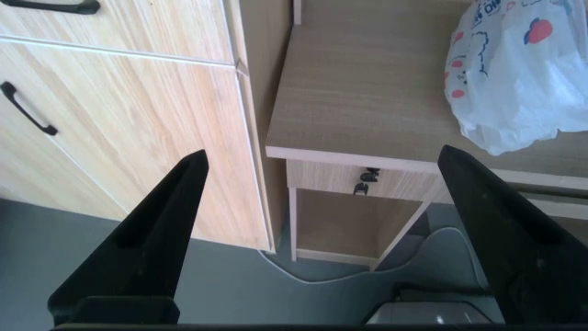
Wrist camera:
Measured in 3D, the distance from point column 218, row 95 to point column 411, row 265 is 94.5 centimetres.
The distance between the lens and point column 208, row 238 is 103.7 centimetres.
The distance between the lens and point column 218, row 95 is 44.9 centimetres.
